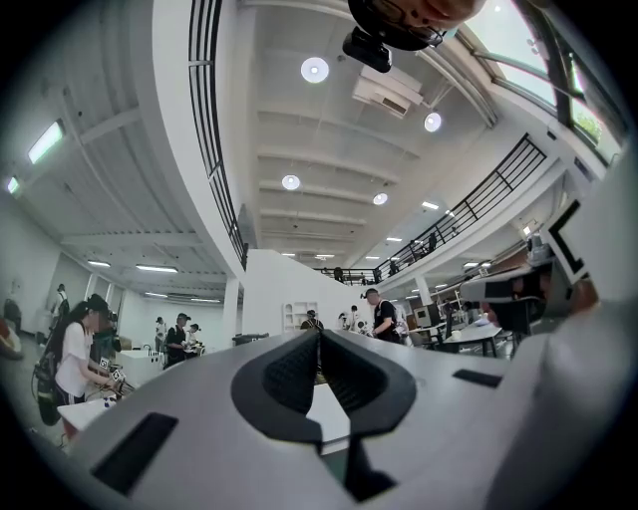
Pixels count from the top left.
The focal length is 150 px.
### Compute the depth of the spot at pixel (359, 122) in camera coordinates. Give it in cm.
It's 370.4 cm away.

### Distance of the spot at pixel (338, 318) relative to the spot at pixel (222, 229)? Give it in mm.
They're about 4017 mm apart.

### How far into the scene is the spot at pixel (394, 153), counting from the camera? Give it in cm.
Depth: 479.0 cm.

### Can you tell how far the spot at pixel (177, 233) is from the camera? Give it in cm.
Estimated at 200.1 cm.

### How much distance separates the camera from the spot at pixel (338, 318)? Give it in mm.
I'd say 4549 mm.

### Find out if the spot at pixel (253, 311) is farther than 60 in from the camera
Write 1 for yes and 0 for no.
1

